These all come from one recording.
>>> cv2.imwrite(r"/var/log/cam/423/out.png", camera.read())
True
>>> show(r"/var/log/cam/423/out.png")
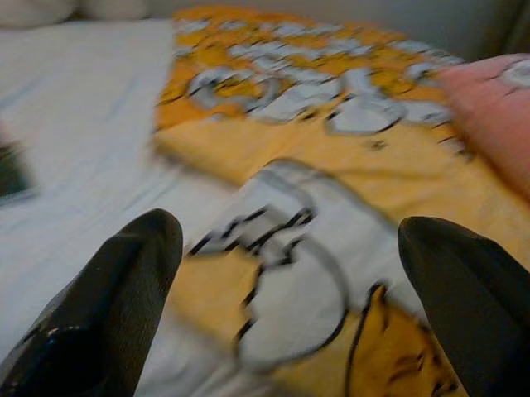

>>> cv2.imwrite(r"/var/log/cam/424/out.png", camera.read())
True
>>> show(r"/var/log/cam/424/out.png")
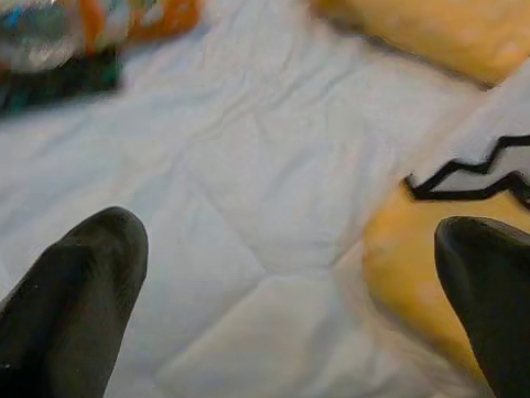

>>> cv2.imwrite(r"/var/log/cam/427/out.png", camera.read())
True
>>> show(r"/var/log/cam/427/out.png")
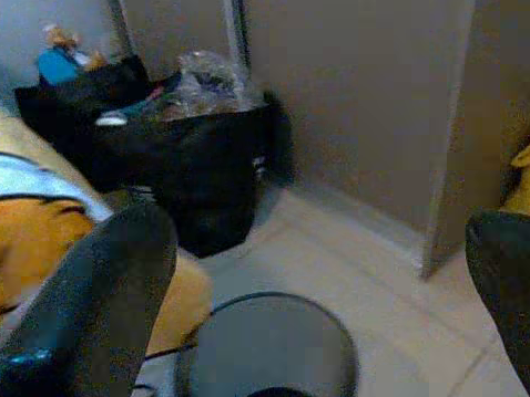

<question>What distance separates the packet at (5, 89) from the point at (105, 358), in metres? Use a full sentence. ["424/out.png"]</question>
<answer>The real-world distance between the packet at (5, 89) and the point at (105, 358) is approximately 0.304 m.</answer>
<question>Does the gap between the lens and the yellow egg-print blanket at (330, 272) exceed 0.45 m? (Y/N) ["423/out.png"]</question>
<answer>N</answer>
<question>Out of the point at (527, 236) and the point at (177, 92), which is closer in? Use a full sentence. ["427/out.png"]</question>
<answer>Measured from the camera, the closer of the point at (527, 236) and the point at (177, 92) is the point at (527, 236).</answer>
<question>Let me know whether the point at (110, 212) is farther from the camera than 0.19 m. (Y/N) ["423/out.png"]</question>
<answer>Y</answer>
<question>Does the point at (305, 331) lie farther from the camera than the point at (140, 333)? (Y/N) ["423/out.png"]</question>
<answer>Y</answer>
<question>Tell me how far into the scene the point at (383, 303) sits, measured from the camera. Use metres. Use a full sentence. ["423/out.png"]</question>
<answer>In camera coordinates, the point at (383, 303) has a depth of 0.317 m.</answer>
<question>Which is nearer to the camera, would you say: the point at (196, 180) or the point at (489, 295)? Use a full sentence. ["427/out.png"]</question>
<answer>Of the point at (196, 180) and the point at (489, 295), the one in front from the camera's view is the point at (489, 295).</answer>
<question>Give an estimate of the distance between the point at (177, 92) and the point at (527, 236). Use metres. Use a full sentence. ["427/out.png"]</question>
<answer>Measured point to point, the point at (177, 92) and the point at (527, 236) are 1.032 m apart.</answer>
